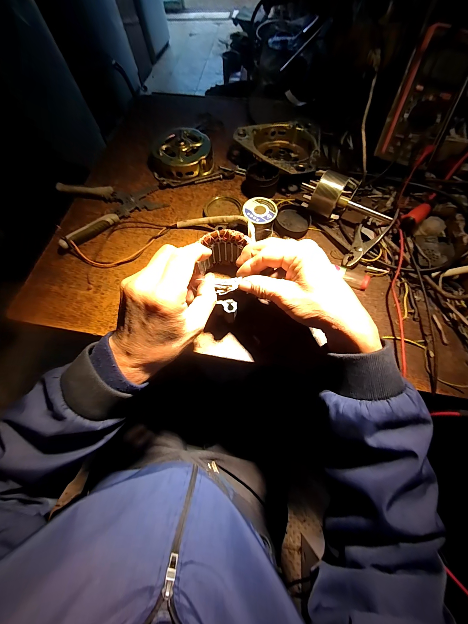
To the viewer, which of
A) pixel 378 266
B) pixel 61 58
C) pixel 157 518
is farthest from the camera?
pixel 61 58

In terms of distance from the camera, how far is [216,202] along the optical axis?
1.393 feet

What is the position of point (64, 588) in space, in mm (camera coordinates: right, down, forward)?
(-136, 223, 193)

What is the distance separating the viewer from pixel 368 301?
1.165 feet

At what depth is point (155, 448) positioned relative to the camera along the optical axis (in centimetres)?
52.5

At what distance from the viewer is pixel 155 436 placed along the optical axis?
535mm

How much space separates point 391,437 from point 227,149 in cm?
55.3

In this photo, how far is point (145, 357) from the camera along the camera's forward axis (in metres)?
0.227

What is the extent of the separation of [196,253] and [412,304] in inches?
12.65

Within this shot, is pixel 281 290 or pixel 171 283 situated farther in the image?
pixel 281 290

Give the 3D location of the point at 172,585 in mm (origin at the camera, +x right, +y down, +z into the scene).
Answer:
(-58, 256, 225)

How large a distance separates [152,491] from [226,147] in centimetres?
60.9

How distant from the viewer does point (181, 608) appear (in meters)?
0.215

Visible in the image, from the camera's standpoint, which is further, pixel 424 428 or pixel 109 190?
pixel 109 190

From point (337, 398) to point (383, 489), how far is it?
83 millimetres

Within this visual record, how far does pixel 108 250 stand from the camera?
0.394m

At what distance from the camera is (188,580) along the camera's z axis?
0.240m

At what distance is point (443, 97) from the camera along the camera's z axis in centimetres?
38.8

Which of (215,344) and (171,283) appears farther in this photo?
(215,344)

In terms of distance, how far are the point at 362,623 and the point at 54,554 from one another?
26.1cm

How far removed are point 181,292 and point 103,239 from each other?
10.95 inches

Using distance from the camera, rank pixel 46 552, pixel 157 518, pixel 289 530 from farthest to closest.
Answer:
1. pixel 289 530
2. pixel 157 518
3. pixel 46 552

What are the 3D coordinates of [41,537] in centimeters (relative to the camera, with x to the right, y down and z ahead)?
(-16.8, 19.8, 21.0)
